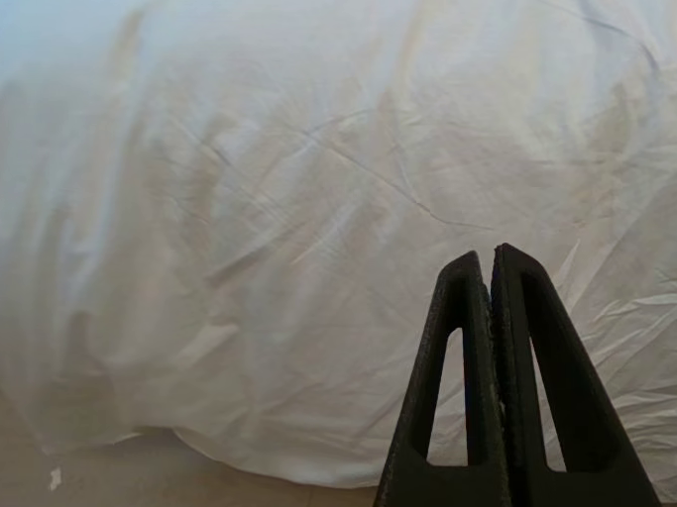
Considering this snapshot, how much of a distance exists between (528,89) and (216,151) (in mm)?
216

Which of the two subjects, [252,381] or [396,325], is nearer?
[396,325]

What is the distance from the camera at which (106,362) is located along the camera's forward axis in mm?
565

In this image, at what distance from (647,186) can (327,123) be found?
0.21 meters

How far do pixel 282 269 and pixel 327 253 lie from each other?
3.8 cm

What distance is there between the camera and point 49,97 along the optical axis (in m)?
0.50

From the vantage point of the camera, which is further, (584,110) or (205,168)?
(205,168)

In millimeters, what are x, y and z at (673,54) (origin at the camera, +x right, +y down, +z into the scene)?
(211, -126, 390)

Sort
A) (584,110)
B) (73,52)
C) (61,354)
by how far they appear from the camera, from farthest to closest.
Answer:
(61,354) > (73,52) > (584,110)

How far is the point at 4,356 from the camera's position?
0.63 m

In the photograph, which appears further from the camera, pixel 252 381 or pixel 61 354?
pixel 61 354

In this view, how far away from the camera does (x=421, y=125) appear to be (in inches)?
17.02

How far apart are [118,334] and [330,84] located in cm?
26.4

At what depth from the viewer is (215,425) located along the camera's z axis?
0.59 metres

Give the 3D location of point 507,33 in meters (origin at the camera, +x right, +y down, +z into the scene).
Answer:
(0.113, -0.147, 0.429)

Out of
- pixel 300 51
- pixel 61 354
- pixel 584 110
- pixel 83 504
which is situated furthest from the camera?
pixel 83 504

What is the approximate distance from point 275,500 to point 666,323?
55.0 centimetres

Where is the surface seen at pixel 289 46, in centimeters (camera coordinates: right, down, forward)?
(-3.0, -14.0, 45.9)

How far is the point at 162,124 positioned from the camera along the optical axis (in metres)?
0.48

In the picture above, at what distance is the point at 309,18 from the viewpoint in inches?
18.22

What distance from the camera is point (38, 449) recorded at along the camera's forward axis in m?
0.94

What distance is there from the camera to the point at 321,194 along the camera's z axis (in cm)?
45.6

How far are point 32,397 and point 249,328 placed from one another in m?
0.29
